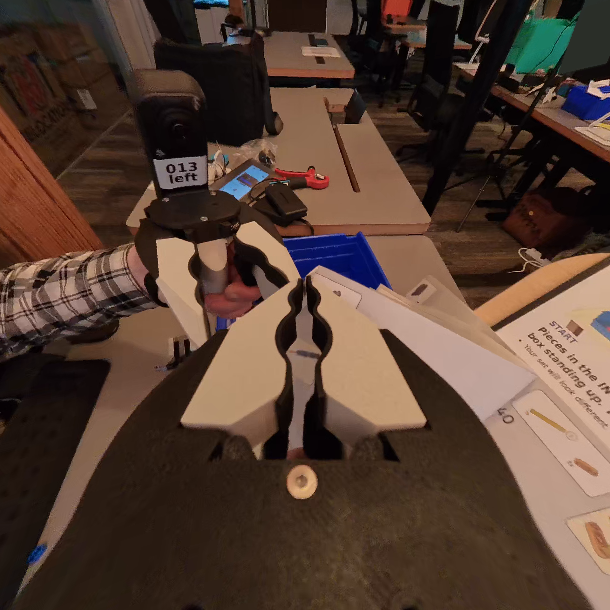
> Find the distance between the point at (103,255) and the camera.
Somewhere near 30.1cm.
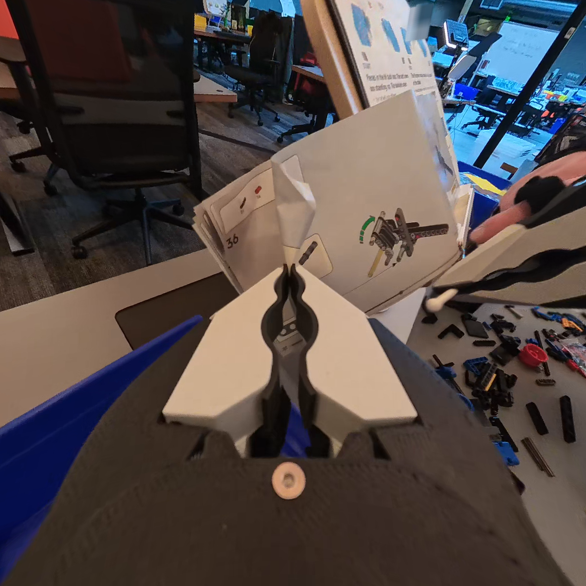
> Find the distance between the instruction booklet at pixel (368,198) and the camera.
Somewhere near 17.4cm.
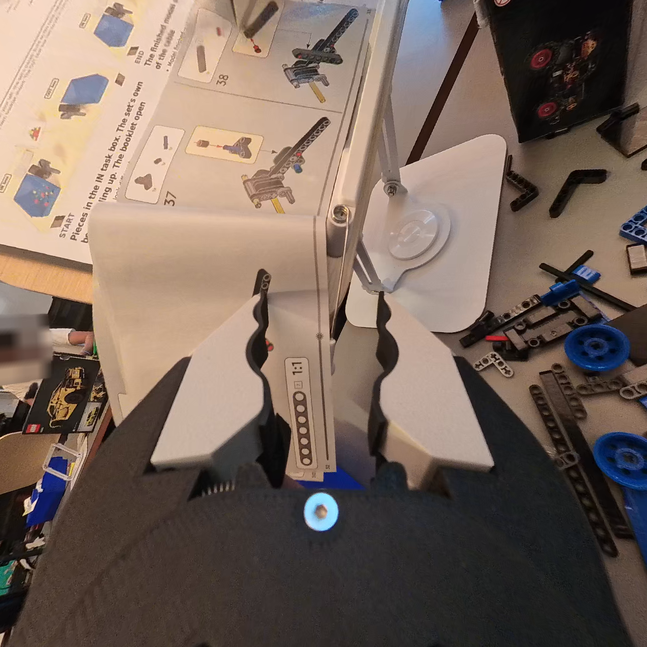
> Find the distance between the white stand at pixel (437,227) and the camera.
Somewhere near 30.1cm.
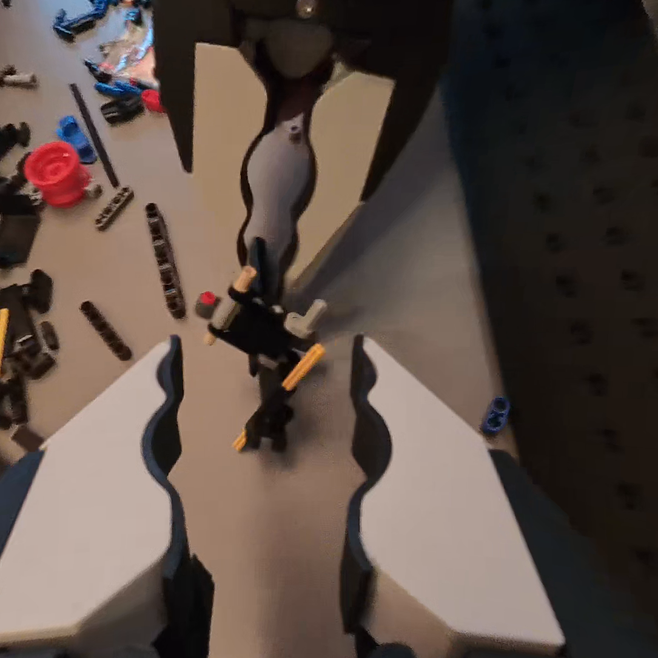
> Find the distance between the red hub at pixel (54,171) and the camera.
Somewhere near 27.6cm.
